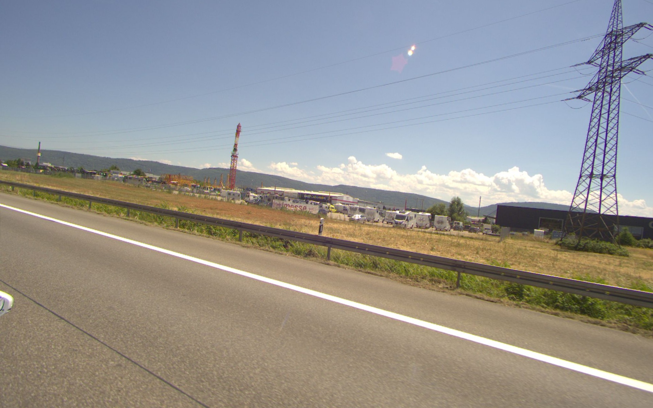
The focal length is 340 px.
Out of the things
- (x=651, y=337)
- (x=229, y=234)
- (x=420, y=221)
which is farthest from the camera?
(x=420, y=221)

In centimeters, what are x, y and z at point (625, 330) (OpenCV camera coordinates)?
(579, 221, 654)

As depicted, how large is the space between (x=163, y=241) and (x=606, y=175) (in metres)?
58.0

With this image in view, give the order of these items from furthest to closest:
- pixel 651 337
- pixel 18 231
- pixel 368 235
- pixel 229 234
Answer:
1. pixel 368 235
2. pixel 229 234
3. pixel 18 231
4. pixel 651 337

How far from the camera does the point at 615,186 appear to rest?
1857 inches

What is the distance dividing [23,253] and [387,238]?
20.1m

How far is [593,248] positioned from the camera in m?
45.8

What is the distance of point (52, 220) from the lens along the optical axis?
12494mm

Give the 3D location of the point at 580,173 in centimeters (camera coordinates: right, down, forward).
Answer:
(3801, -575, 5057)

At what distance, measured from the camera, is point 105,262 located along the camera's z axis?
6.64 metres

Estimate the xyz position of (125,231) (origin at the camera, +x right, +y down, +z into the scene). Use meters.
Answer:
(-7.08, 0.63, 11.73)

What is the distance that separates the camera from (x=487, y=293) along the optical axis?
28.3ft

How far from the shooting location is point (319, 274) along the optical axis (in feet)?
27.4

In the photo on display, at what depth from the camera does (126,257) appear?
7.38 meters

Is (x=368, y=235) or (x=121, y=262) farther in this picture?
(x=368, y=235)

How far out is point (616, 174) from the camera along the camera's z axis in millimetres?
47164

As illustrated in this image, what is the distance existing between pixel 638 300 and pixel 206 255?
9.95 metres

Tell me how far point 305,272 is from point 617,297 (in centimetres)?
676

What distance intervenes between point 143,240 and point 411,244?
14.8 meters

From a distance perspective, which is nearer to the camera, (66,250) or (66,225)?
(66,250)

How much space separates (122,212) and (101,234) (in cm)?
1099

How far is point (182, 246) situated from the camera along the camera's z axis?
10082mm
